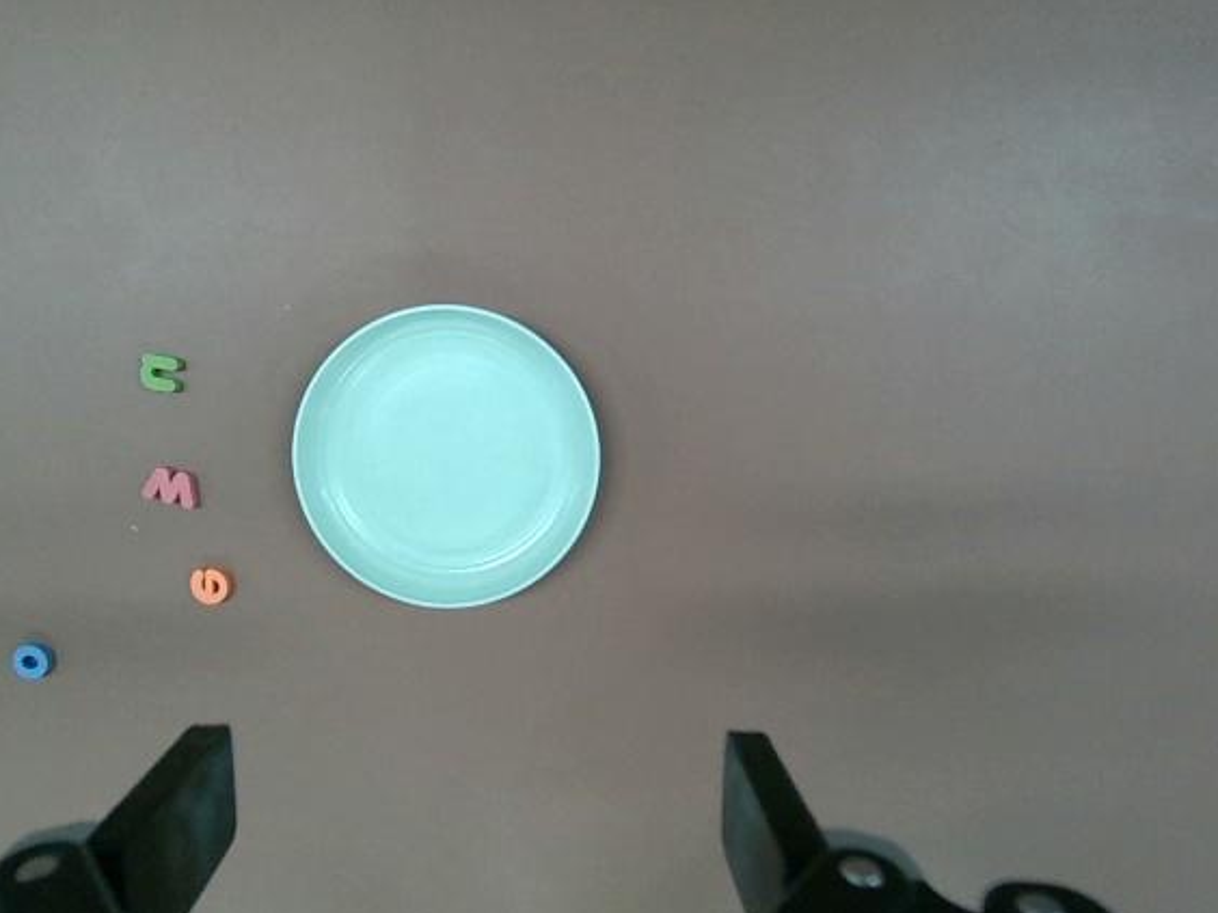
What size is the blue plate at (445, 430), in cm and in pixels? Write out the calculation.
Actual span ≈ 19.7 cm
Opposite edges: (294, 457), (599, 457)
Apparent span = 599 - 294 = 305 px
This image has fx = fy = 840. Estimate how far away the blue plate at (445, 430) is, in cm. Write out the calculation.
Depth = focal length × actual span / apparent span = 840 × 19.7 / 305 = 54.3 cm
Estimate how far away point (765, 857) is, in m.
0.120
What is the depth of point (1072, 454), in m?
0.554
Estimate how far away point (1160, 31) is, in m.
0.515
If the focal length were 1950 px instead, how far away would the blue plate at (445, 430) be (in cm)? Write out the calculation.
Depth = focal length × actual span / apparent span = 1950 × 19.7 / 305 = 126.0 cm
